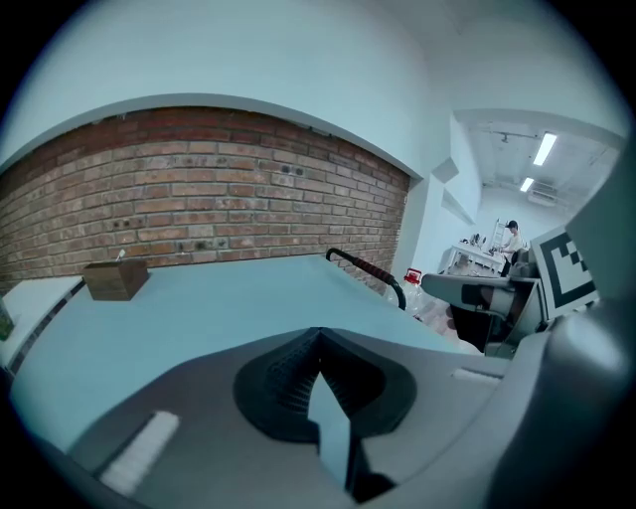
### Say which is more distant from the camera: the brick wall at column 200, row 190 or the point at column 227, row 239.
The point at column 227, row 239

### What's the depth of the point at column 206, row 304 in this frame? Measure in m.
0.365 m

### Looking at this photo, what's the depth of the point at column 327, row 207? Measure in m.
0.827 m

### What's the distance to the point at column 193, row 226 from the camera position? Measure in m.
0.520 m

